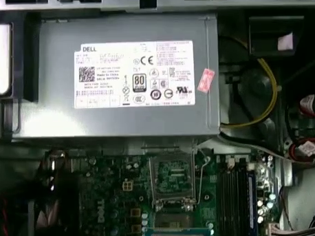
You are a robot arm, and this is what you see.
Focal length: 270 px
**Question:** I'd like to know the width of the grey power supply seen at 125,74. (in centimetres)
**Answer:** 7.9cm

**Question:** closest to cam between the socket seen at 173,178 and the grey power supply seen at 125,74?
**Answer:** the grey power supply

**Question:** Please estimate the real-world length of the grey power supply seen at 125,74, taking its longest visible dimension. (in centimetres)
**Answer:** 11.5cm

